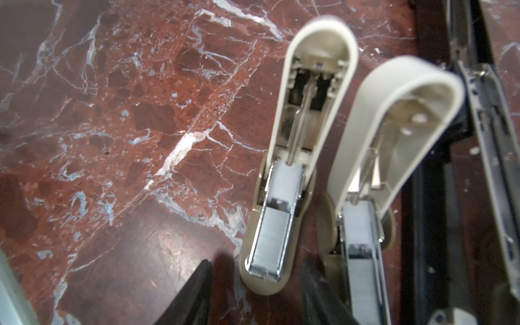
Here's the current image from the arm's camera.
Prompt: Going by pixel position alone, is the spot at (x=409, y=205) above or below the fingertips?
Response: The spot at (x=409, y=205) appears above the fingertips in the 2D image.

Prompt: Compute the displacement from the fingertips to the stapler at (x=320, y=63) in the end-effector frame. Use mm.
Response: 25 mm right, 88 mm up and 10 mm forward in the hand's frame.

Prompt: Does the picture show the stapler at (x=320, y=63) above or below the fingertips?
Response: In the picture, the stapler at (x=320, y=63) is above the fingertips.

